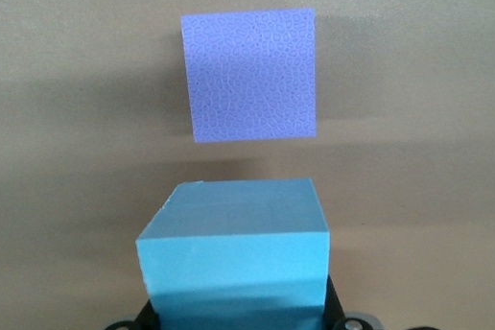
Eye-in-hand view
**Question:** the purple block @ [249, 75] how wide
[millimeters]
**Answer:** 60 mm

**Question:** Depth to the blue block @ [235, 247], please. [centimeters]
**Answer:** 12.0 cm

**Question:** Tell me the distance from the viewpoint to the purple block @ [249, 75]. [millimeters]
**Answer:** 171 mm

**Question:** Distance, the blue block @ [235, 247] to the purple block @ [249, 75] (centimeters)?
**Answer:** 8.4 cm

